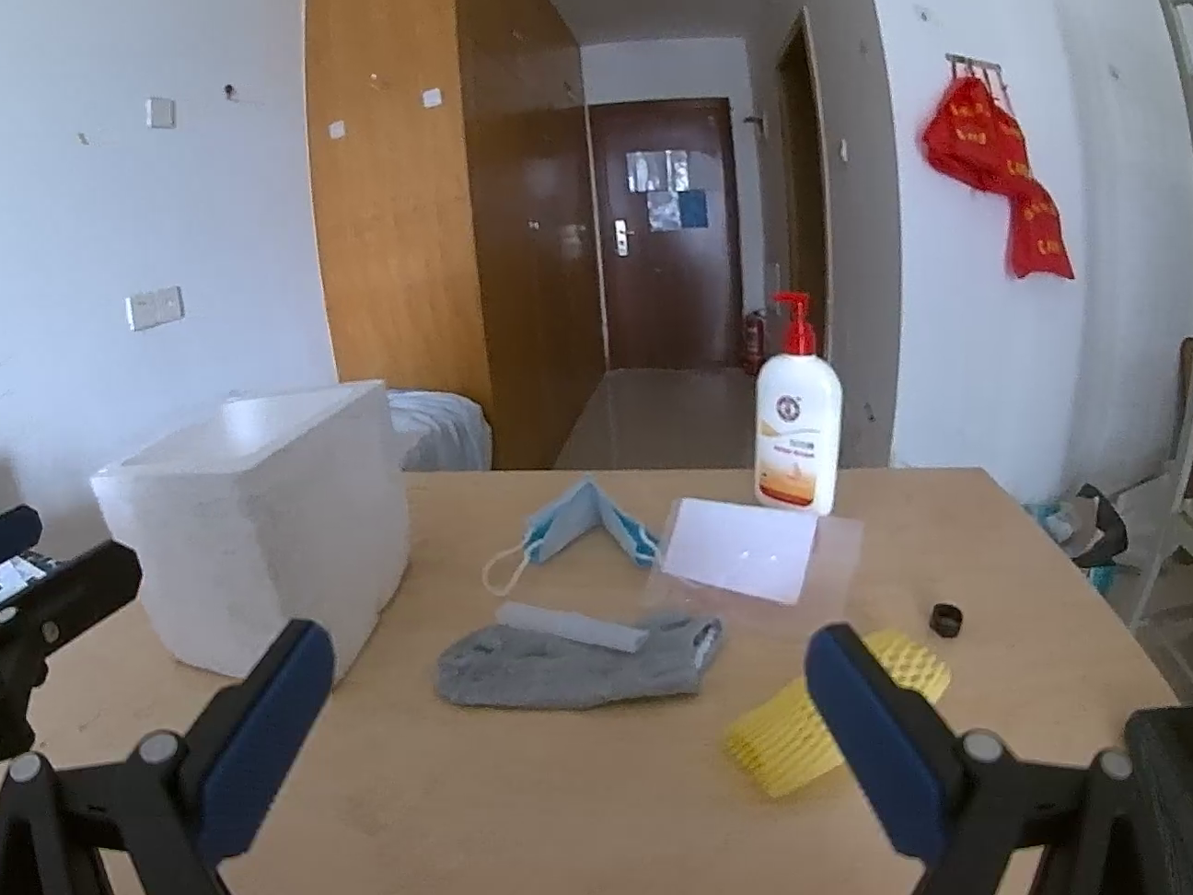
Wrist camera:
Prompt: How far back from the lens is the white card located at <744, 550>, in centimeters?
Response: 36.8

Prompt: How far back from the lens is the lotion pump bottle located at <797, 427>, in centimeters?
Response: 44.8

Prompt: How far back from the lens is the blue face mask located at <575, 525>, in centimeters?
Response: 48.2

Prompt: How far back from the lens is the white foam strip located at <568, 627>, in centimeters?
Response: 36.1

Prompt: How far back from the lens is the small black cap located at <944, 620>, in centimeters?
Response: 30.9

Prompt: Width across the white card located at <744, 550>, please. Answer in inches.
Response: 2.4

